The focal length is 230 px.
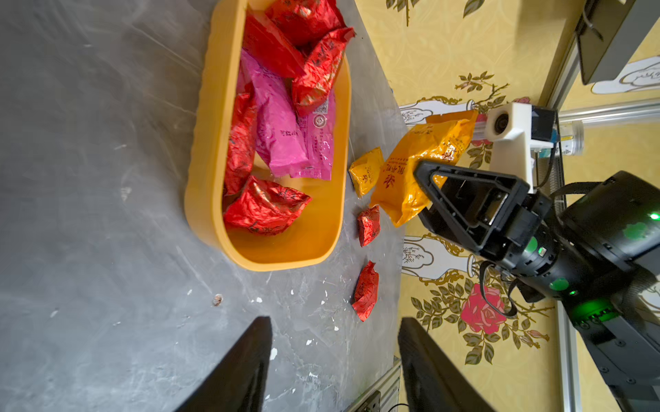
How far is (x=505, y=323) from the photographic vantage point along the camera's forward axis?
0.65 m

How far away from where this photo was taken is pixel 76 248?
5.43 inches

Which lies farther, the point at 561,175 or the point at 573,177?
the point at 573,177

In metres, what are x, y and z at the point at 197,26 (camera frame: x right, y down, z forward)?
(-0.115, -0.140, 0.197)

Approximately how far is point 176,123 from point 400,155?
0.19m

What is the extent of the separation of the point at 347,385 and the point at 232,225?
0.41m

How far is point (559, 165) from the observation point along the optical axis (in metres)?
0.61

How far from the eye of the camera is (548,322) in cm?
60.4

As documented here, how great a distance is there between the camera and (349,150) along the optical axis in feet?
1.44

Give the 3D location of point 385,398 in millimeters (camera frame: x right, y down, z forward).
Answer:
(142, 492, 607)

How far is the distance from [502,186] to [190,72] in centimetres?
27.8

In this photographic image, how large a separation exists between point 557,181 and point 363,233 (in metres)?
0.57

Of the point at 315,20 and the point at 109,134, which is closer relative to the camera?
the point at 109,134

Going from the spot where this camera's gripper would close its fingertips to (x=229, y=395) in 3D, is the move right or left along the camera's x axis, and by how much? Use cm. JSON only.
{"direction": "left", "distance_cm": 2.7}

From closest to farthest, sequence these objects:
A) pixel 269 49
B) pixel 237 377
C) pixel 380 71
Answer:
1. pixel 237 377
2. pixel 269 49
3. pixel 380 71

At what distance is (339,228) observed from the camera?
0.27m

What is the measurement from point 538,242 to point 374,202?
0.15 meters

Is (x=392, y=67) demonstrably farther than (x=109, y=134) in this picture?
Yes

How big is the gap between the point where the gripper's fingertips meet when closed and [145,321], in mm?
158

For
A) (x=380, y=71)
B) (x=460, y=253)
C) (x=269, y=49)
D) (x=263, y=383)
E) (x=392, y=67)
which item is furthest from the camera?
(x=460, y=253)

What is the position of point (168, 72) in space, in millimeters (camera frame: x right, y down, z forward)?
(-127, -93, 179)

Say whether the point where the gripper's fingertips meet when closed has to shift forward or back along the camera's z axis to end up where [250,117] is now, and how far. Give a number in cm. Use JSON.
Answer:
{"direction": "forward", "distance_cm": 8.4}

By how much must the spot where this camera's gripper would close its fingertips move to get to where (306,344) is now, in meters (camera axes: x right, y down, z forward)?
(-0.035, 0.143, 0.233)

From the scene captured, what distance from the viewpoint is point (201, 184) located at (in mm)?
165

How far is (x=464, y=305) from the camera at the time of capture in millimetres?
705

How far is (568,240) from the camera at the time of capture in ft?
0.73

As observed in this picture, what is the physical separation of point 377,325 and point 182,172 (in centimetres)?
55.1
